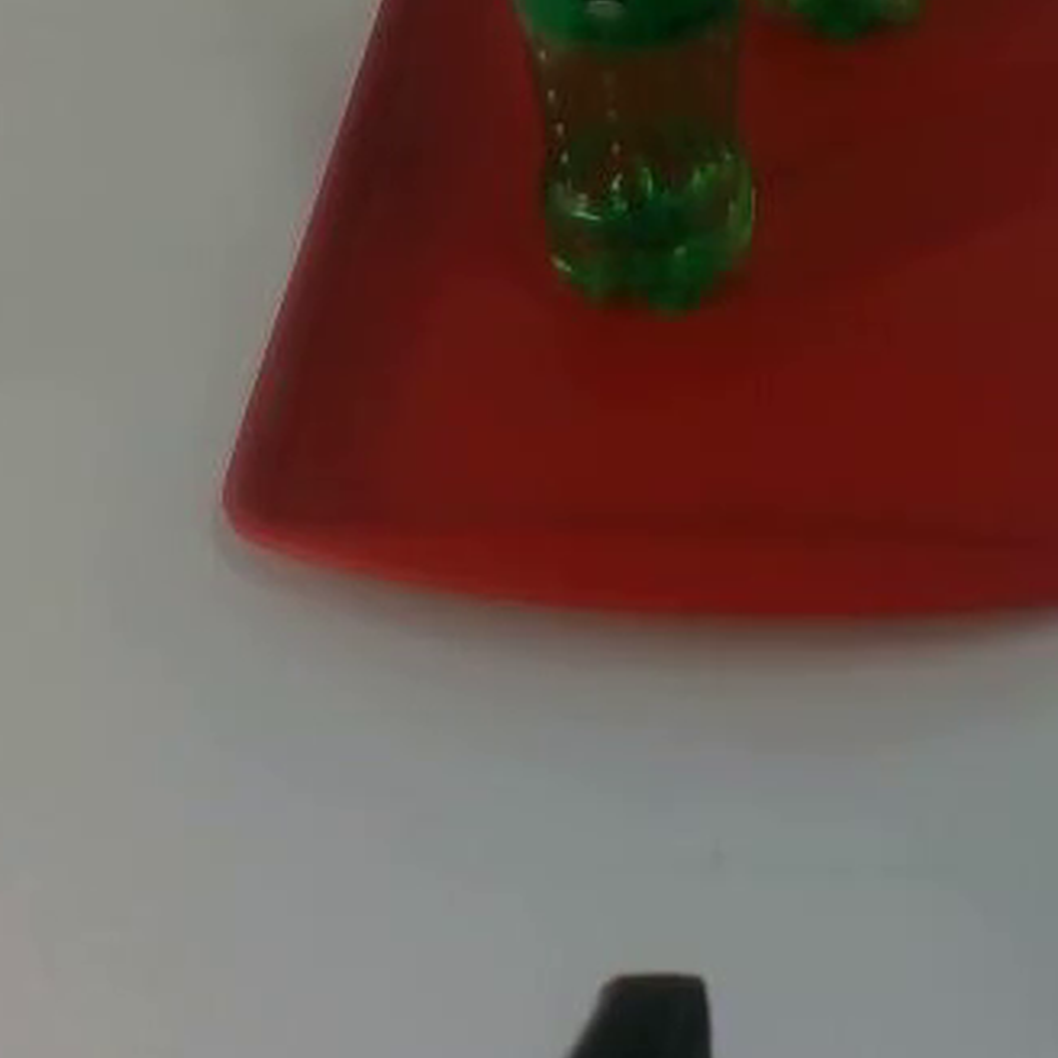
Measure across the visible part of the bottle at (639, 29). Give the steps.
True size ≈ 5.4 cm
Endpoints: (527, 34), (737, 26)
Apparent size = sqrt((737 - 527)^2 + (34 - 26)^2) = 210 px
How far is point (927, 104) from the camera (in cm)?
63.3
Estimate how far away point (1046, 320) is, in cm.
56.8
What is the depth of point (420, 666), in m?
0.494
